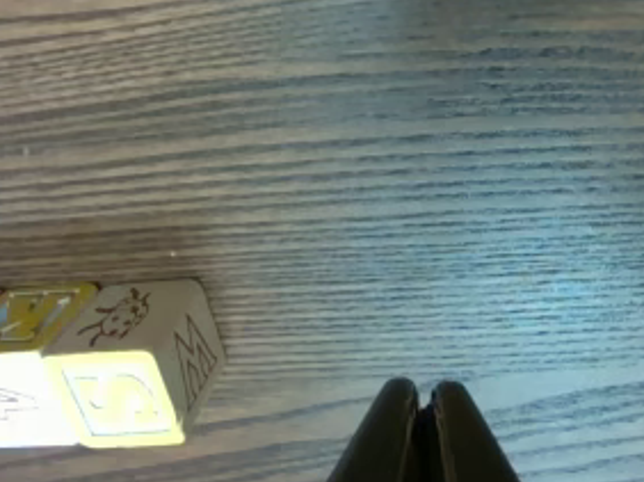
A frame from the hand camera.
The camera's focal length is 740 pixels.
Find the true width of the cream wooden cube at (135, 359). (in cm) 4.4cm.
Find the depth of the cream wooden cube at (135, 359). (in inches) 6.9in.
